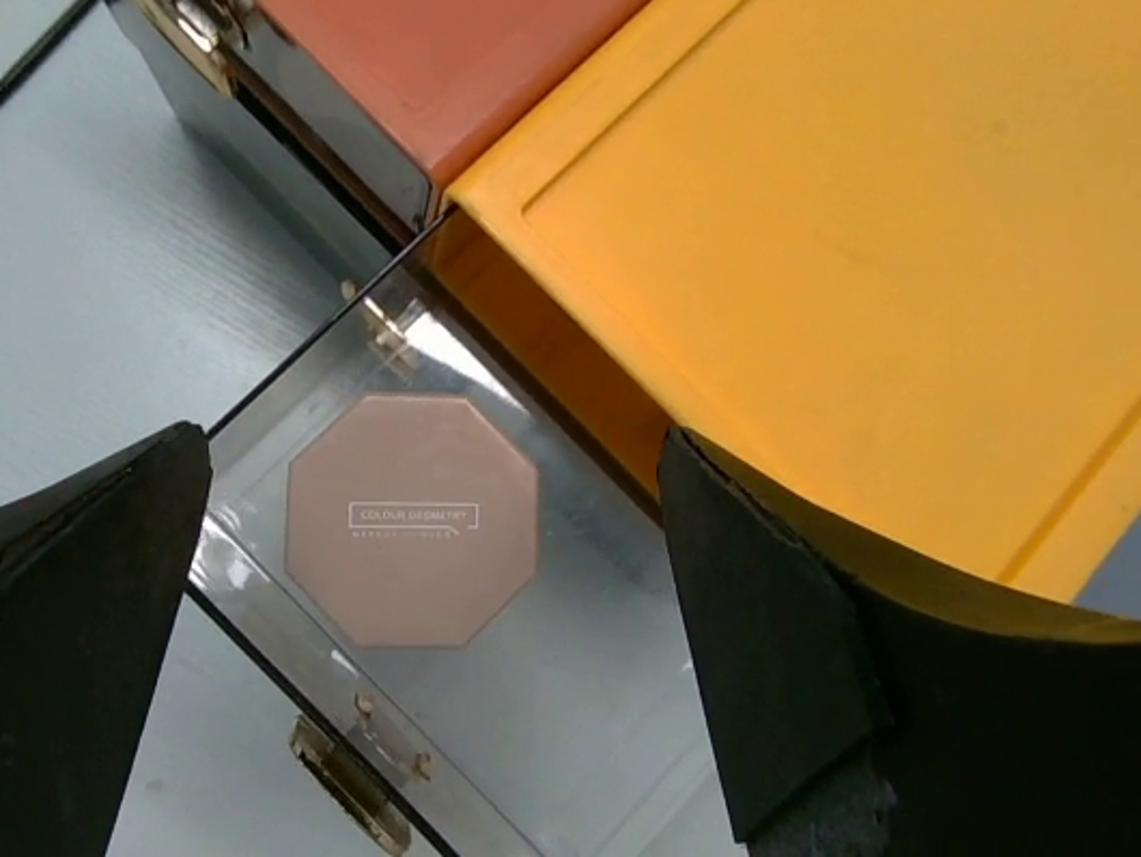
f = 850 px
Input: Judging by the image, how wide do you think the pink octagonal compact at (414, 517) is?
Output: 2.5 in.
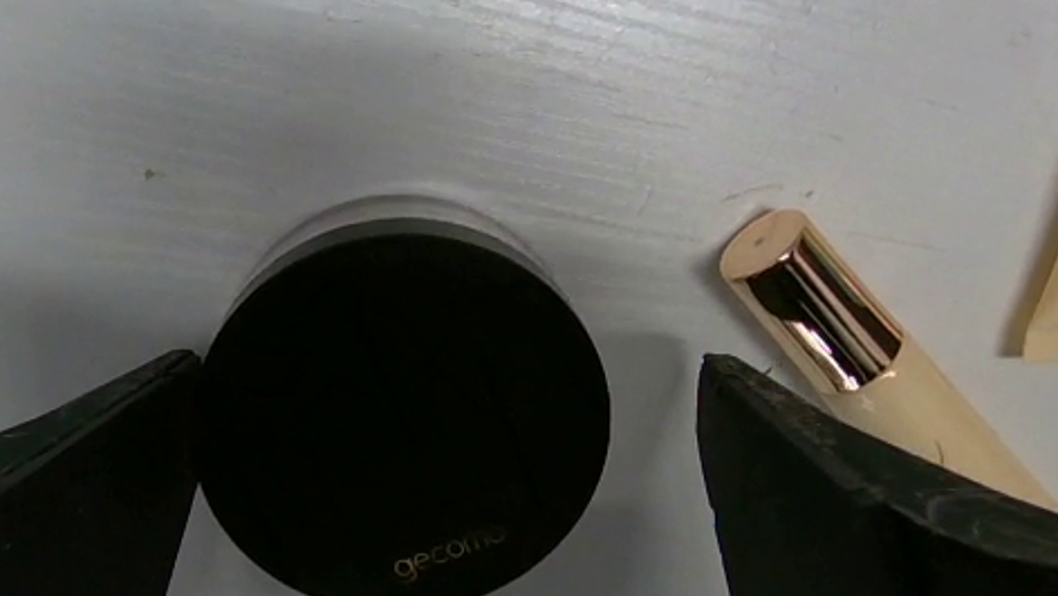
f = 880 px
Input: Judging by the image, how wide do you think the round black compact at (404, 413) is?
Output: 2.5 in.
